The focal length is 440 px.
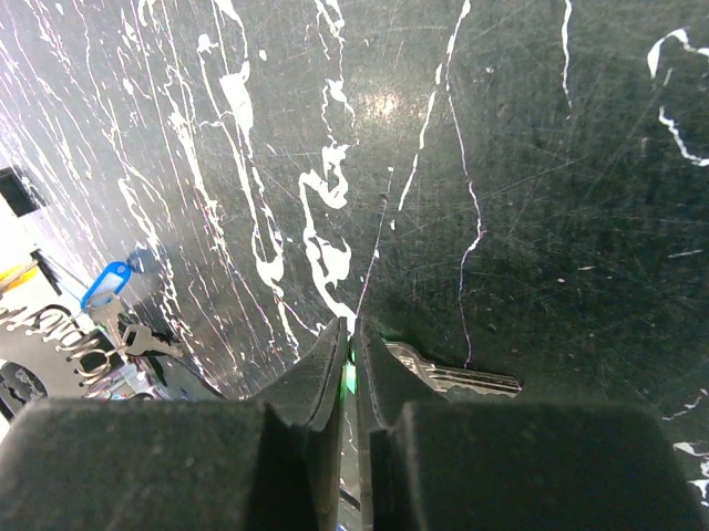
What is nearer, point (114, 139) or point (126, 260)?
point (114, 139)

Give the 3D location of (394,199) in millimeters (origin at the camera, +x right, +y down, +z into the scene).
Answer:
(11, -19, 118)

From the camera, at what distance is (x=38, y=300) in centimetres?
77.1

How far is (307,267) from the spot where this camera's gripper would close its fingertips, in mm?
33

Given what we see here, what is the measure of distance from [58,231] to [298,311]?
1.440 ft

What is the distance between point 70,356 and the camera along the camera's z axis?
0.34 m

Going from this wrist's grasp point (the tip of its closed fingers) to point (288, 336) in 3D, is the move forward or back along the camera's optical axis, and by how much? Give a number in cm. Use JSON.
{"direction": "forward", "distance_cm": 6.6}

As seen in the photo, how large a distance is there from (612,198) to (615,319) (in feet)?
0.09

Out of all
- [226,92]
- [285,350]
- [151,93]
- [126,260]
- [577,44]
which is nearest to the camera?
[577,44]

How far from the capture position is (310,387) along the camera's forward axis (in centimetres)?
8.5

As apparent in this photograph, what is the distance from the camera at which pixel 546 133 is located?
0.272ft

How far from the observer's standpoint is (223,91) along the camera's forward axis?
0.472 ft

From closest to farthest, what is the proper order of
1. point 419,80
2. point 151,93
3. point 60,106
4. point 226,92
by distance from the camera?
point 419,80 → point 226,92 → point 151,93 → point 60,106

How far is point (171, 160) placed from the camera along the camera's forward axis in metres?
0.20

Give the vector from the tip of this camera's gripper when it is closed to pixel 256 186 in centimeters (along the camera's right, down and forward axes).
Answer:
(-3.5, -5.1, 1.2)

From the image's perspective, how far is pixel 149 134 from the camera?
0.651 feet

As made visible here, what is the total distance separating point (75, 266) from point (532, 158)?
1.921ft

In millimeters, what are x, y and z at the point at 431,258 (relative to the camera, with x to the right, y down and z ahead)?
(21, -3, 121)

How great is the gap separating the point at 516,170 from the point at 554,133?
0.01 metres

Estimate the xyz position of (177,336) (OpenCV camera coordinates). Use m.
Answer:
(-0.152, 0.058, 0.372)

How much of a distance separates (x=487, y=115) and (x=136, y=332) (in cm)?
36.4

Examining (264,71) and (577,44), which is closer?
(577,44)

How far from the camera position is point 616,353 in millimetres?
98

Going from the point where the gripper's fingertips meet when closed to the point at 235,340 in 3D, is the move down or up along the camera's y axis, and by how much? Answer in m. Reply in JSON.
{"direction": "down", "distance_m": 0.024}

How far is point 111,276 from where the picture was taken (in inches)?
13.76

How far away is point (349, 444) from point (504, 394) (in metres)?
0.13

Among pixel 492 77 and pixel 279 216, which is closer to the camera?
pixel 492 77
